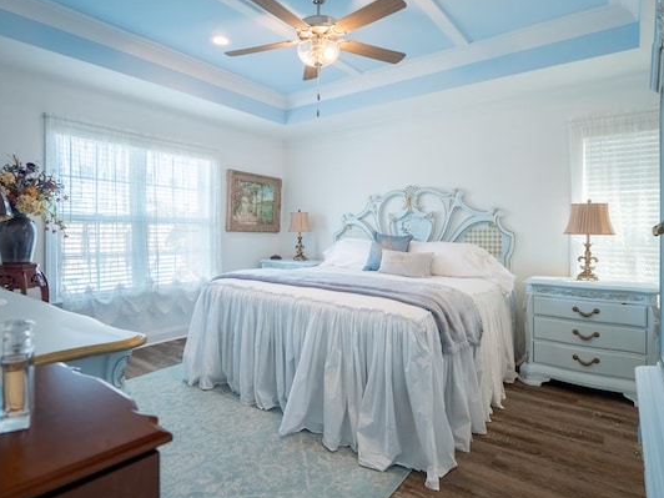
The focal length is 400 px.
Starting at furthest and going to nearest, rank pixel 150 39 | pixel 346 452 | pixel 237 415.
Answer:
pixel 150 39, pixel 237 415, pixel 346 452

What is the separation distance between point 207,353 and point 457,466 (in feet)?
5.91

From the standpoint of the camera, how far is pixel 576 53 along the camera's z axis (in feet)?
9.84

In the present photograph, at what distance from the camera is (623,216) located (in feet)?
10.8

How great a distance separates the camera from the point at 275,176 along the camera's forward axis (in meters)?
5.37

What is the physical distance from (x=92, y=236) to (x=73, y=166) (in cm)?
63

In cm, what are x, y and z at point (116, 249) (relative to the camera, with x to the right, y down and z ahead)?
(-204, 0, 369)

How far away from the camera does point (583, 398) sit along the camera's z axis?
2982 millimetres

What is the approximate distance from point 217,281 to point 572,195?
3021 mm

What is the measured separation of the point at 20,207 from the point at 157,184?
150 centimetres

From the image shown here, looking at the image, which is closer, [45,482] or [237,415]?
[45,482]

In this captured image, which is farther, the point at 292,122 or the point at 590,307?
the point at 292,122

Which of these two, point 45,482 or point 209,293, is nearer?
point 45,482

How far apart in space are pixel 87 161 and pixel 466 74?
11.2 feet

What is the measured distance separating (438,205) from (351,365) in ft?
8.04

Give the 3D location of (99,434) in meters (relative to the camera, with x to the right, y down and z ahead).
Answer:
(-0.35, 0.28, 0.59)

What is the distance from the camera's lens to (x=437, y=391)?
6.71 feet

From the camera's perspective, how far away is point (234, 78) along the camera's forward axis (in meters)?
3.94

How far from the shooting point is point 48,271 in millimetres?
3227

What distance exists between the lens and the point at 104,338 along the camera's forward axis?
3.42 feet

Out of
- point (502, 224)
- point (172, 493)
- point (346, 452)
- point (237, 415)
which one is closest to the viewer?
point (172, 493)

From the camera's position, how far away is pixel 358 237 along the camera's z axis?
4.75 m

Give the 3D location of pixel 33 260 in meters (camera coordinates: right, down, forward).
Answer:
(-2.43, 0.09, 3.14)
